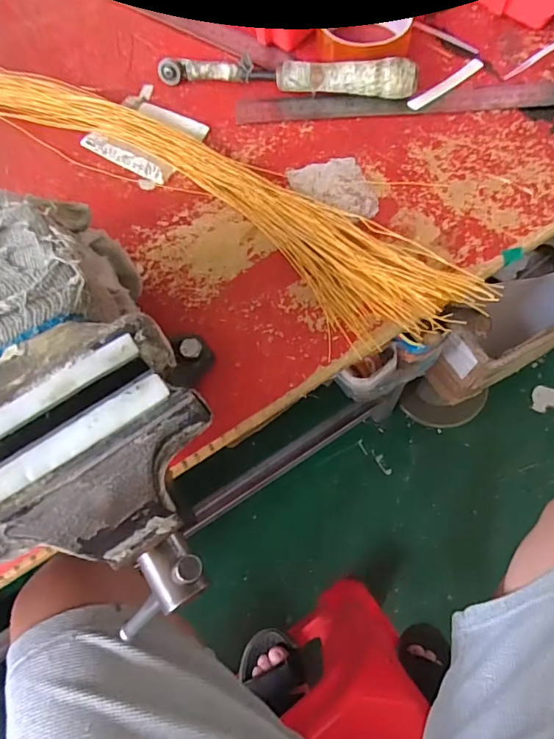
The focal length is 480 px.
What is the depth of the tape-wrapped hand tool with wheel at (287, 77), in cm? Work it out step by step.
Edge pixels: (160, 79), (417, 79)
Real size ≈ 22.0 cm
Size in pixels = 417 − 160 = 257 px
Depth = focal length × real size / size in pixels = 480 × 22.0 / 257 = 41.1 cm
